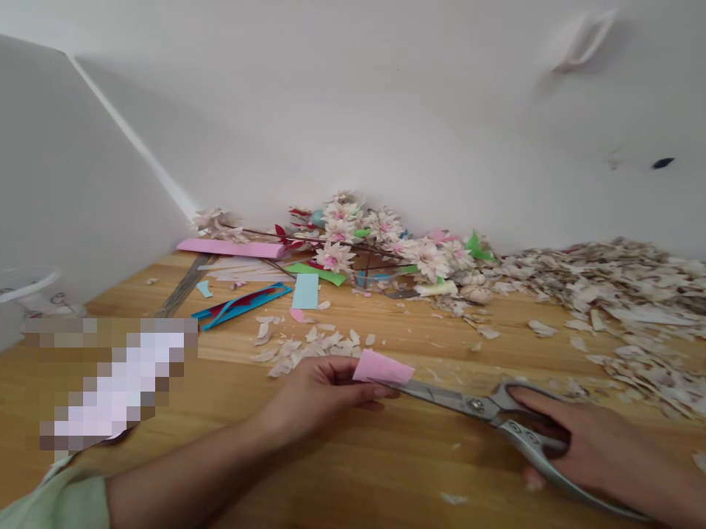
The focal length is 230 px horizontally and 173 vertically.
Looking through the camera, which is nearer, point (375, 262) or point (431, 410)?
point (431, 410)

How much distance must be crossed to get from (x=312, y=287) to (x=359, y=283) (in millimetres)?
86

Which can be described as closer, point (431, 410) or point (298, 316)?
point (431, 410)

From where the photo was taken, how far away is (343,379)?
22.3 centimetres

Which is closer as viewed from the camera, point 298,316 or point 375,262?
point 298,316

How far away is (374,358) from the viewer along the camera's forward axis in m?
0.20

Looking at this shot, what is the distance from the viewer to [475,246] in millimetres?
481

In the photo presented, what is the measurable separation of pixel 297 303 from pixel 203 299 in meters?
0.16

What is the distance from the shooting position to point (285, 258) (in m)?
0.49

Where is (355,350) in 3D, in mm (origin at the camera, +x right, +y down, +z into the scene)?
(2, 147, 303)

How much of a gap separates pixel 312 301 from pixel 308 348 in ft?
0.35

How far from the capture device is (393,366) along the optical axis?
201 millimetres

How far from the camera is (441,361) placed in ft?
1.02

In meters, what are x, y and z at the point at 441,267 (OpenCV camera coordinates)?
(0.139, 0.007, 0.388)

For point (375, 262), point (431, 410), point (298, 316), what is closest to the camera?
point (431, 410)

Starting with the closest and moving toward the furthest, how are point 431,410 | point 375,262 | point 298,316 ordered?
point 431,410
point 298,316
point 375,262

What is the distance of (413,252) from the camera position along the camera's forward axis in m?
0.38

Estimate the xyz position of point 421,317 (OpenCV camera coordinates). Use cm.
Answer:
(10.5, 11.0, 37.7)

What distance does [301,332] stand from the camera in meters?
0.33

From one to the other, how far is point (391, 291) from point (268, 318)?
0.719ft

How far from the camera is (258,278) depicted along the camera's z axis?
1.388 feet

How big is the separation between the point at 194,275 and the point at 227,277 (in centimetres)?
6.9

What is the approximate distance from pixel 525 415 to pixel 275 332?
0.932 feet
